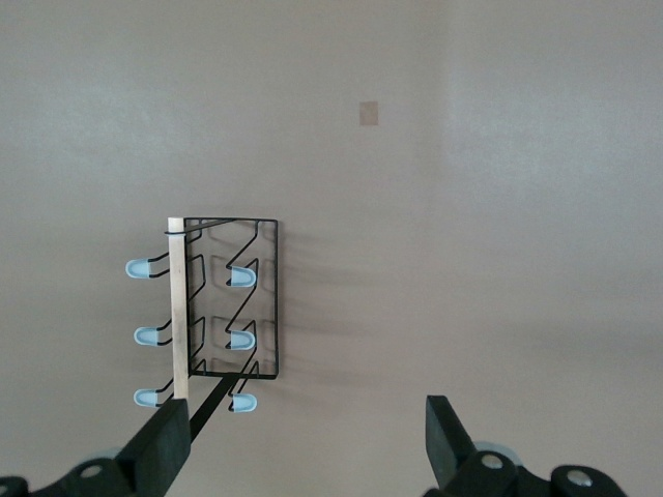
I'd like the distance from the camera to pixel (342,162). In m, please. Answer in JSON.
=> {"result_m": 0.526}
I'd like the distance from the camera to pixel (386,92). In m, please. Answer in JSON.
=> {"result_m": 0.508}
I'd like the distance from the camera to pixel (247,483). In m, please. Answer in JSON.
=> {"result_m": 0.610}
